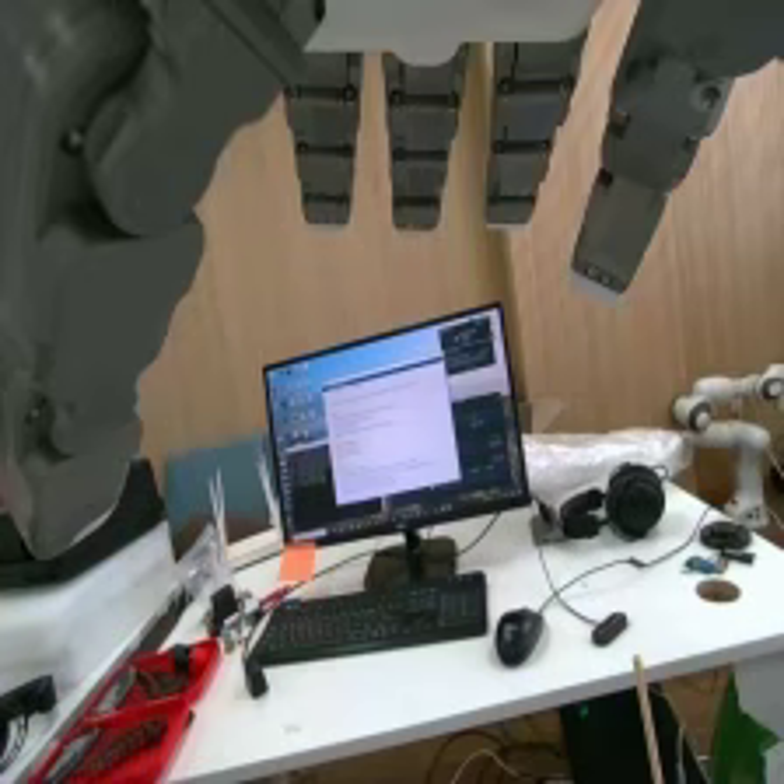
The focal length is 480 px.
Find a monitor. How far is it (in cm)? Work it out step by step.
Position in the image: (411, 428)
Edge pixels: (273, 448), (515, 407)
Span in pixels = sqrt((515 - 273)^2 + (448 - 407)^2) = 245 px
True span ≈ 52.8 cm
Depth = focal length * true span / span in pixels = 480 * 52.8 / 245 = 103.4 cm
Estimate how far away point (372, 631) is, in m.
0.85
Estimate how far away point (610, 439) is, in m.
1.12
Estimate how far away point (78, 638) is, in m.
0.96
